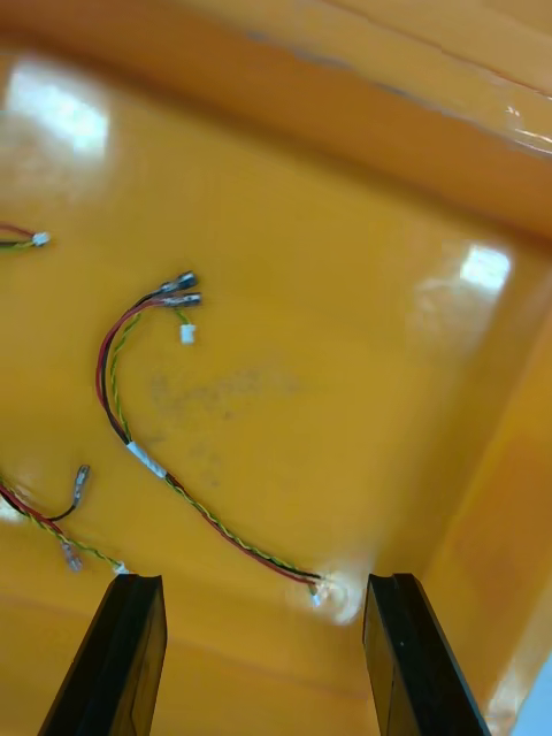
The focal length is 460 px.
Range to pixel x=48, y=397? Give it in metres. I'd estimate 0.219 m.
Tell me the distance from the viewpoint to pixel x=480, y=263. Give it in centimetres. Around 21.4 cm.
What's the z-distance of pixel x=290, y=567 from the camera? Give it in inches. Roughly 9.5 in.
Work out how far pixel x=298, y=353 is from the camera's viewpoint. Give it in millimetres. 219 mm.
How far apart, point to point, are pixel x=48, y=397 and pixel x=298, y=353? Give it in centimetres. Best guess: 12.3 cm.
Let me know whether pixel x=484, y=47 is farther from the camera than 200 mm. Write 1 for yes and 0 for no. 0
